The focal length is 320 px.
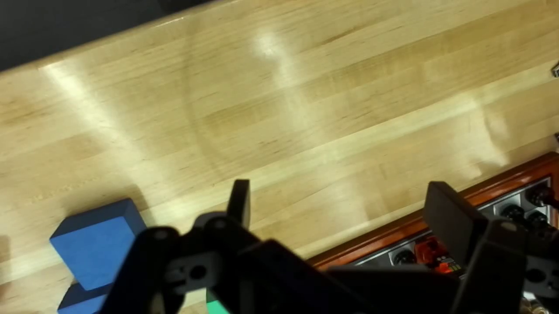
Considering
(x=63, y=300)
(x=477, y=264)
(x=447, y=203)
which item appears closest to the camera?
(x=477, y=264)

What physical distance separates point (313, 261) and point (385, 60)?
0.267 meters

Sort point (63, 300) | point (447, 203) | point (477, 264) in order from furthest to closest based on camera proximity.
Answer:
point (63, 300) → point (447, 203) → point (477, 264)

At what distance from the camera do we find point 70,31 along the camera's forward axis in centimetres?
95.9

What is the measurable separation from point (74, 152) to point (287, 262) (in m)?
0.311

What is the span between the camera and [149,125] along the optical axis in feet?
1.061

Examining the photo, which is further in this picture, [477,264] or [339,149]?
[339,149]

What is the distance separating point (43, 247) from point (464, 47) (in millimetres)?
513

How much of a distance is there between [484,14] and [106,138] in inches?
16.37

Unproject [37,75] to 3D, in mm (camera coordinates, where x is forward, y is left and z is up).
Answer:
(287, 217, 73)

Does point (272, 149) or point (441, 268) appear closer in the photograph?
point (272, 149)

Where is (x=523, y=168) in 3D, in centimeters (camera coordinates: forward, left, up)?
(43.2, -32.9, -1.5)

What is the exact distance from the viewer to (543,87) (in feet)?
1.298

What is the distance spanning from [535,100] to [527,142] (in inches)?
2.29

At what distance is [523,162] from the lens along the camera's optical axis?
1.436ft

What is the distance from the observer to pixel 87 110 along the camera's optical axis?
1.006 feet

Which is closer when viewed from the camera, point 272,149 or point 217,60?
point 217,60

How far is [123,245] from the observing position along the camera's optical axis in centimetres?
33.0

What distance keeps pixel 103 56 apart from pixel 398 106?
308mm

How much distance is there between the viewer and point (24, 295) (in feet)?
1.209

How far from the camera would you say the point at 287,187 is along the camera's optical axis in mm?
382

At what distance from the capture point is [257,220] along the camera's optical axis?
39.2cm

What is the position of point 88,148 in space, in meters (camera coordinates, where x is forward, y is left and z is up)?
(0.320, 0.191, 0.008)
